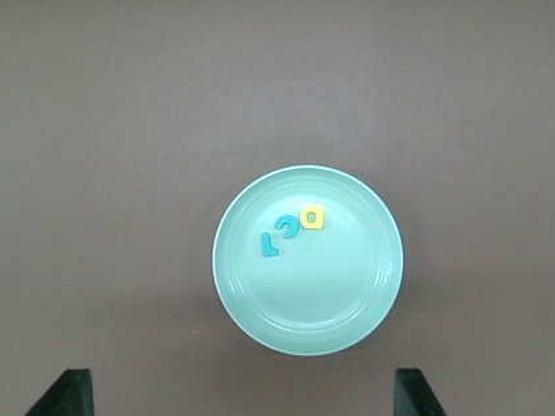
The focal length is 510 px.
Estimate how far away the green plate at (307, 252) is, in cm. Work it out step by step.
Real size ≈ 19.7 cm
Edges: (307, 165), (307, 354)
Size in pixels = 354 - 165 = 189 px
Depth = focal length · real size / size in pixels = 510 · 19.7 / 189 = 53.2 cm
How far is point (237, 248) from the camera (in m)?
0.55
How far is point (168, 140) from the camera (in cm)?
56.3
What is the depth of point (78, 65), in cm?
56.8
